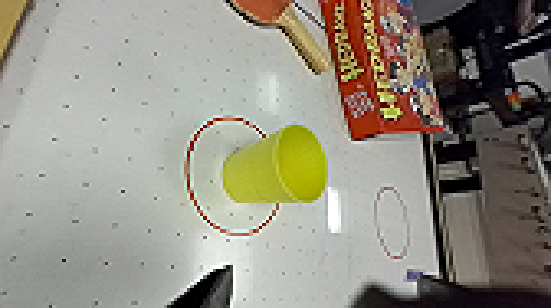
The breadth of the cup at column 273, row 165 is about 5.9 centimeters.
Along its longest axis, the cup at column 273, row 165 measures 9.8 centimeters.
